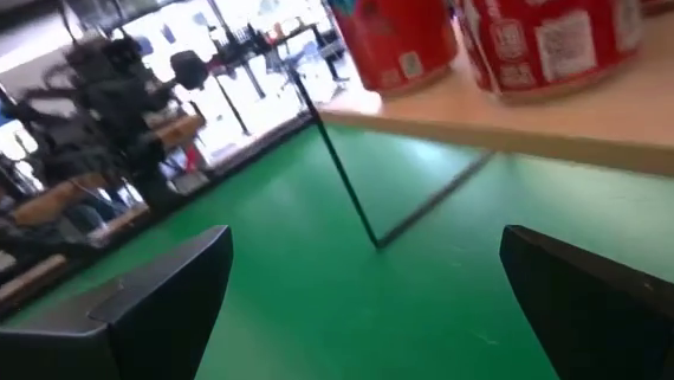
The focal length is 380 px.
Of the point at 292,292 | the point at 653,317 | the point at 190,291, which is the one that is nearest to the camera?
the point at 653,317

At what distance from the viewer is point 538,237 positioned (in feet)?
0.305

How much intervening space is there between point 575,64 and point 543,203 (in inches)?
8.94

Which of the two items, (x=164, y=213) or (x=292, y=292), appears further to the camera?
(x=164, y=213)

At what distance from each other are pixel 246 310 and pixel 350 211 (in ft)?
0.559

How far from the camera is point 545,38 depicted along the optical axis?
0.483 ft

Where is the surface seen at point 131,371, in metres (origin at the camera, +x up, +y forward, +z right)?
(-0.030, 0.064, -0.034)

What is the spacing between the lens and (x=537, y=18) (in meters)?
0.144

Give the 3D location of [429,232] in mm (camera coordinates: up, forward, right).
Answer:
(-42, 380, 93)

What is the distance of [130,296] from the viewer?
0.066 meters

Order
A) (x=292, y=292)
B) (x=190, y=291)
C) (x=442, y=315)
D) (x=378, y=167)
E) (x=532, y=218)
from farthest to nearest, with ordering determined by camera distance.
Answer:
1. (x=378, y=167)
2. (x=292, y=292)
3. (x=532, y=218)
4. (x=442, y=315)
5. (x=190, y=291)

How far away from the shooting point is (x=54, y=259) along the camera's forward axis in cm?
66.1

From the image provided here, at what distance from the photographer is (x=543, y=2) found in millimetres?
140

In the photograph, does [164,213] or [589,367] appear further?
[164,213]

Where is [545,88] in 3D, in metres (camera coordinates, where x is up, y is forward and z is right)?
(0.043, 0.159, 0.089)

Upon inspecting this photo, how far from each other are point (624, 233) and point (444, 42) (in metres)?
0.201

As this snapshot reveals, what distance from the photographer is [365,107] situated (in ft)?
0.885

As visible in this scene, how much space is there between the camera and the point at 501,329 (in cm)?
25.9

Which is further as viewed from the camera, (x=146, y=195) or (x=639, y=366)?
(x=146, y=195)

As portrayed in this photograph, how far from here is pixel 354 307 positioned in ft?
1.106

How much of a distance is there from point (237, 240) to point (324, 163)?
0.197m

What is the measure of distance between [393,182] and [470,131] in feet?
1.023

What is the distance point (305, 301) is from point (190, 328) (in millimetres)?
296
